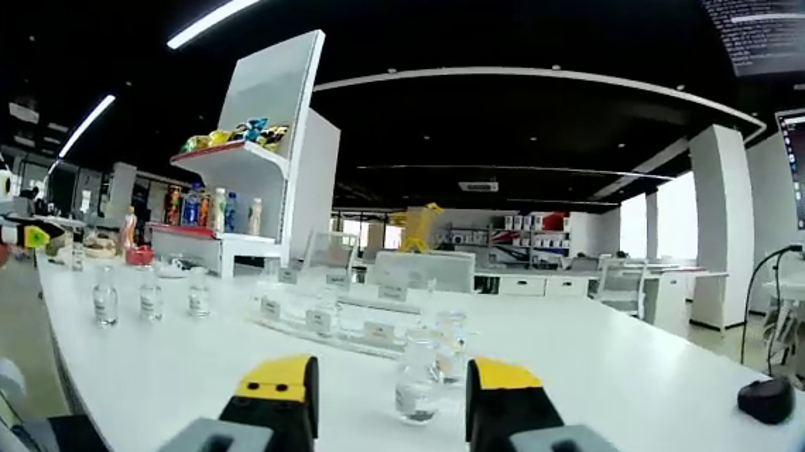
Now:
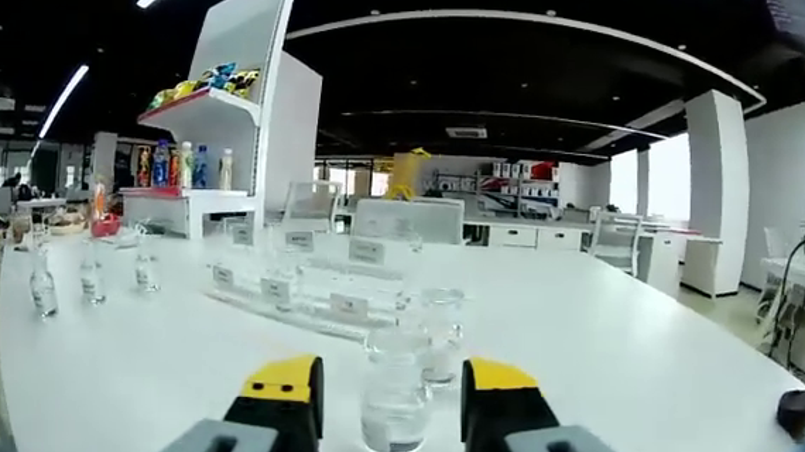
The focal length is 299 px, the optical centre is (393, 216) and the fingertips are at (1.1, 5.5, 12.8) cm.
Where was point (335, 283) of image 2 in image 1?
[367, 314]
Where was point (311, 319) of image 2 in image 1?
[349, 344]
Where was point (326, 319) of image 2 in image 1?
[361, 343]
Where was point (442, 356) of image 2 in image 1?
[450, 363]
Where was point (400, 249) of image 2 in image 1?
[419, 290]
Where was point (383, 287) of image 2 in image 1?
[405, 318]
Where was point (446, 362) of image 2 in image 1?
[453, 367]
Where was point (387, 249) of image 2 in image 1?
[409, 291]
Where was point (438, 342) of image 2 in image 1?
[447, 350]
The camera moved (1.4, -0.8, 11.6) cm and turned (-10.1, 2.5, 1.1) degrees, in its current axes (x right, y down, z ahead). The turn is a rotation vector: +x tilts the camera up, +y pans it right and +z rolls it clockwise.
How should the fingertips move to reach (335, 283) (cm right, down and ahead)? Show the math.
In image 1: (367, 314)
Lens distortion: too large to triangulate
Estimated depth: about 36.7 cm
Right of the camera: about -7.4 cm
Down from the camera: about 8.4 cm
Offset = (right, down, depth) - fingertips = (-7.4, 8.4, 36.7) - (1.1, 5.5, 12.8) = (-8.5, 2.9, 23.9) cm
Would the fingertips close on that exact spot? no
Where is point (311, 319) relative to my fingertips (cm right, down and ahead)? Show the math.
In image 1: (349, 344)
Lens distortion: too large to triangulate
Estimated depth: about 35.6 cm
Right of the camera: about -10.5 cm
Down from the camera: about 13.2 cm
Offset = (right, down, depth) - fingertips = (-10.5, 13.2, 35.6) - (1.1, 5.5, 12.8) = (-11.6, 7.7, 22.8) cm
Would the fingertips close on that exact spot? no
